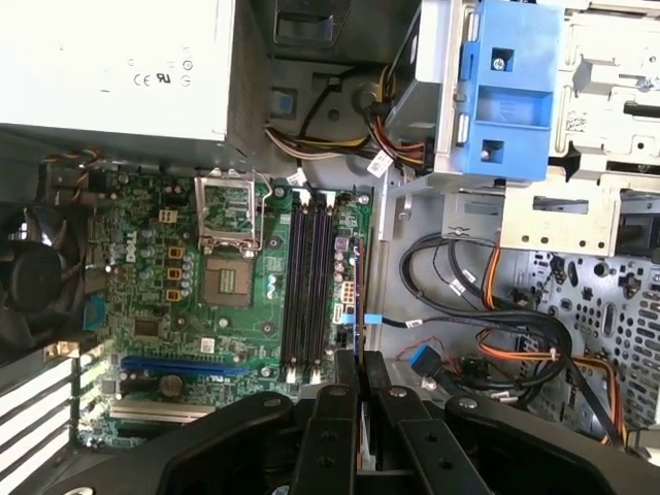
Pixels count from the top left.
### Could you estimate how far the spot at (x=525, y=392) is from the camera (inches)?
About 11.3 in

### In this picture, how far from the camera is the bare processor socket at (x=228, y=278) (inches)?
About 13.7 in

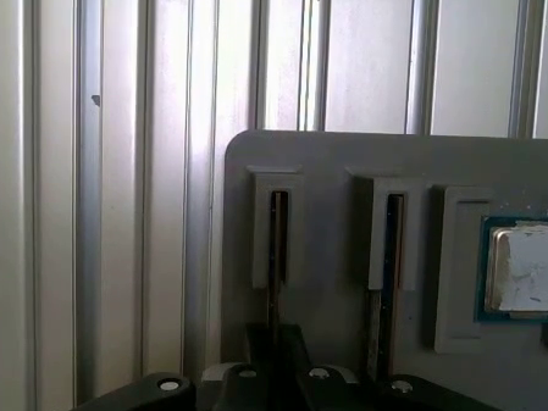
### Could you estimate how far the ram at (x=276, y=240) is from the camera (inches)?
About 6.5 in

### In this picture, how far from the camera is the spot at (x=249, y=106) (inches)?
About 6.7 in

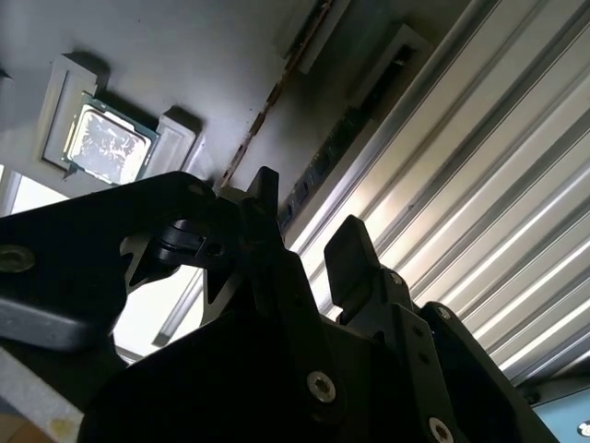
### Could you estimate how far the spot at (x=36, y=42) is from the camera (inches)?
About 6.3 in

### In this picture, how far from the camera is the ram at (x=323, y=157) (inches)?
About 7.0 in

